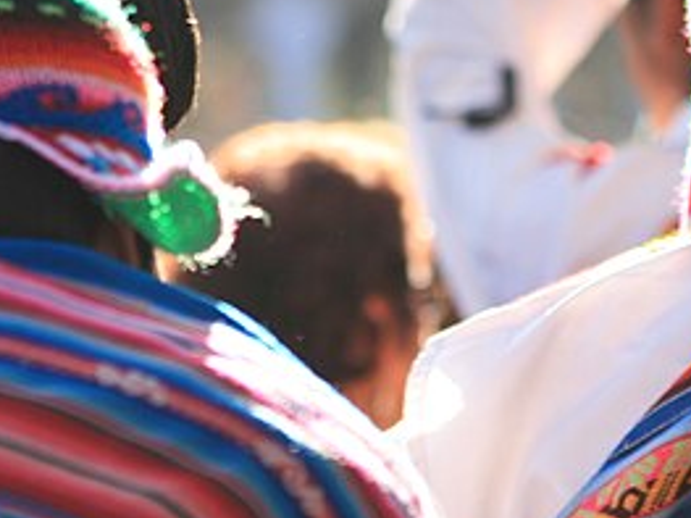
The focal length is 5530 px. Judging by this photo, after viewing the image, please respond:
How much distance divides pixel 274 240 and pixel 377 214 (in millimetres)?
282

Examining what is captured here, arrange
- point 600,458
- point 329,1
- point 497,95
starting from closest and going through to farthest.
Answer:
point 600,458 < point 497,95 < point 329,1

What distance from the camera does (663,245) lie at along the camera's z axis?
6.33 m

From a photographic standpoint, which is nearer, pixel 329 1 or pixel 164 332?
pixel 164 332

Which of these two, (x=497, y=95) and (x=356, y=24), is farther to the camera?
(x=356, y=24)

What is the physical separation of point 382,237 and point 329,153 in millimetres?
188

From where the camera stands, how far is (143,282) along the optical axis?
383cm

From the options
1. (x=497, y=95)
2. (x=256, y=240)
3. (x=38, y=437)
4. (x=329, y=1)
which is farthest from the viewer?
(x=329, y=1)

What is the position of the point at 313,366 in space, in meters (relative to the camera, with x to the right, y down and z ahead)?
(-0.05, 0.17, 8.51)

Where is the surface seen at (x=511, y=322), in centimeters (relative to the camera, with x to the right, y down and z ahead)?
(19, 7, 631)

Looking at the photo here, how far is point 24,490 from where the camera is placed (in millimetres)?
3509

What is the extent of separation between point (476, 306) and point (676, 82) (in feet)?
7.51

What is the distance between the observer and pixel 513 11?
1149 cm

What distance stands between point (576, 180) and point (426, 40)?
0.76 metres

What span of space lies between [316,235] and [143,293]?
4754mm

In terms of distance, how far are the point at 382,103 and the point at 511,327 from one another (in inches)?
2327

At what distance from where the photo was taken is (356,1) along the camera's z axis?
71010 millimetres

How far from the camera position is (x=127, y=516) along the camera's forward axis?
352 cm

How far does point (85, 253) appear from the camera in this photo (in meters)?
3.82

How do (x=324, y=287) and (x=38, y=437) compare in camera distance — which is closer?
(x=38, y=437)

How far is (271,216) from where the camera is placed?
8.58 metres

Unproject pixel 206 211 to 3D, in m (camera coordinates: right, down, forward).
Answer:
(-0.10, -0.04, 4.15)

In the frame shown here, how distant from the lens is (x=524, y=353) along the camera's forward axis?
20.2 ft
